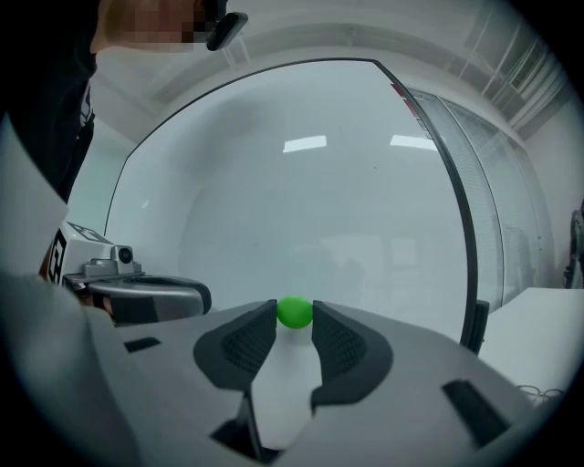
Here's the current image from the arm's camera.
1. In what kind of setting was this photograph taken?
An indoor room with white walls, resembling an office or laboratory
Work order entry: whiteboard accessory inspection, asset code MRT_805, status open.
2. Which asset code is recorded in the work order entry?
MRT_805
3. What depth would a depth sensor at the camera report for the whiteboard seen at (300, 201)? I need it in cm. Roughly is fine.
Roughly 17 cm
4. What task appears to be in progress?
Handling a round green object with a gripper, apparently at a whiteboard
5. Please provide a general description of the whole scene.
A wide-angle view from a gripper shows a large white panel with a dark frame, with ceiling lights reflected in its glossy surface. A small, round green object sits between the two dark gripper fingertips. Part of a person is visible at the upper left, another device is at the left, and a white surface is at the right.
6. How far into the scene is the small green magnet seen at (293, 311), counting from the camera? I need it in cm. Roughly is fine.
Roughly 11 cm
